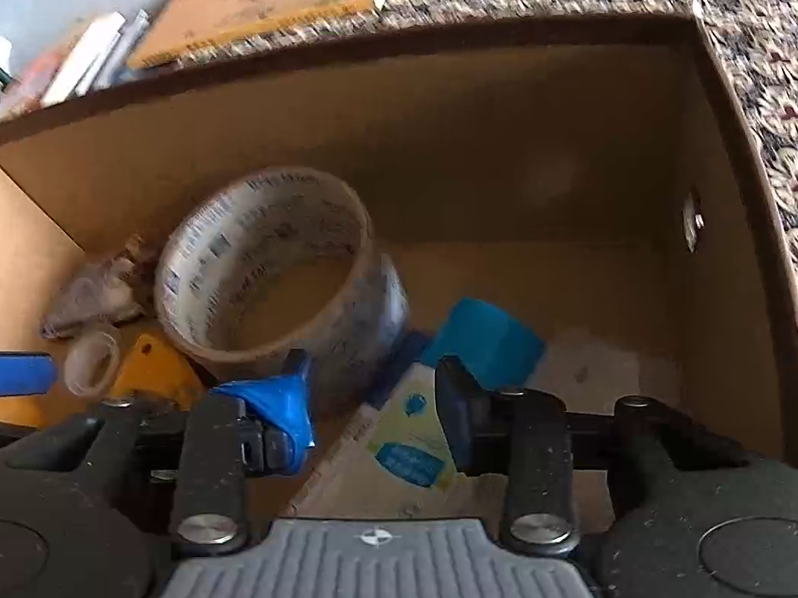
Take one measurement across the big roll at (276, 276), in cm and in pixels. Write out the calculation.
Real size ≈ 9.3 cm
Opposite edges: (185, 218), (390, 348)
Size in the image = √((390 - 185)² + (348 - 218)²) = 243 px
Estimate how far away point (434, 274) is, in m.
0.233
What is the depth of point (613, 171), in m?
0.188
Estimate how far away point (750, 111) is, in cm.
24.7
